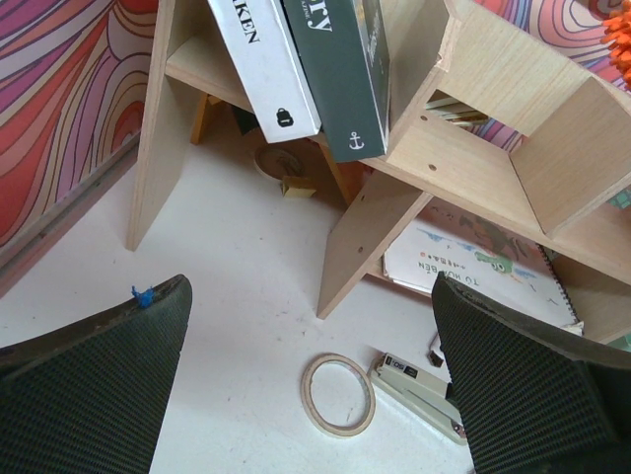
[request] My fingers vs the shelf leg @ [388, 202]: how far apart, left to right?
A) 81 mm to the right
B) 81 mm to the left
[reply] A
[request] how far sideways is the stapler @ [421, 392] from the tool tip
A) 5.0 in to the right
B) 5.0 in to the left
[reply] A
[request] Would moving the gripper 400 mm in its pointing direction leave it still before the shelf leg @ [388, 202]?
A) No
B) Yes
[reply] A
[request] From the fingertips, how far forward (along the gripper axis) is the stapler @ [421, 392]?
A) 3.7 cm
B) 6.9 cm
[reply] B
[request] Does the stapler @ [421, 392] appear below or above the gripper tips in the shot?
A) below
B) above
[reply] A
